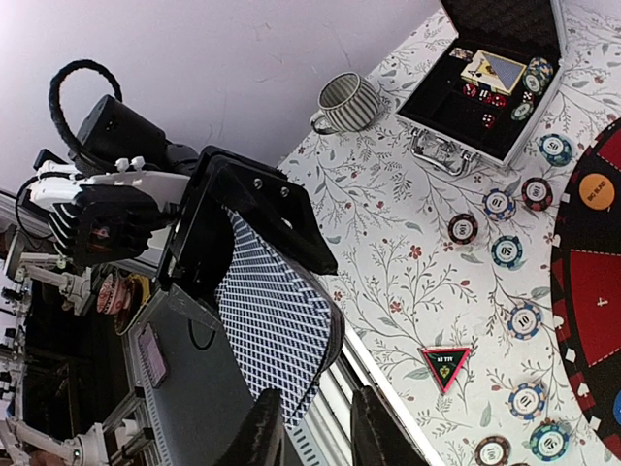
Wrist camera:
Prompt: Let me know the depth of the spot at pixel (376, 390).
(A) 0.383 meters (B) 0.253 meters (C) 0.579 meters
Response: (A) 0.383 meters

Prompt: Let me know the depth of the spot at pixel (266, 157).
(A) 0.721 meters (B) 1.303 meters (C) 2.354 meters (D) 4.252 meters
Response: (A) 0.721 meters

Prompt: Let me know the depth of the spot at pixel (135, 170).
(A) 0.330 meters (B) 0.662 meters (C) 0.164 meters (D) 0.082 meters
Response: (C) 0.164 meters

